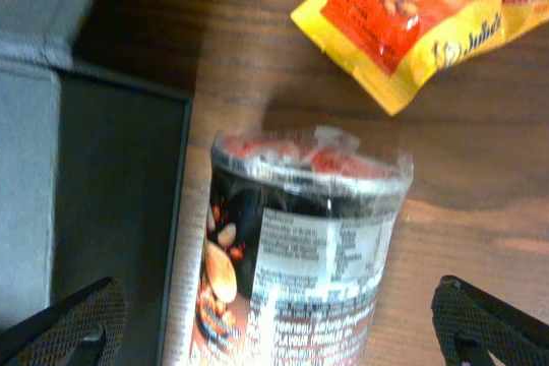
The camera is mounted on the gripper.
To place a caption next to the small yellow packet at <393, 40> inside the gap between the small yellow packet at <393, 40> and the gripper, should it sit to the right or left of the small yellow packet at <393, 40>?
Left
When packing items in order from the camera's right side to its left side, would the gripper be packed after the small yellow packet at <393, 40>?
Yes
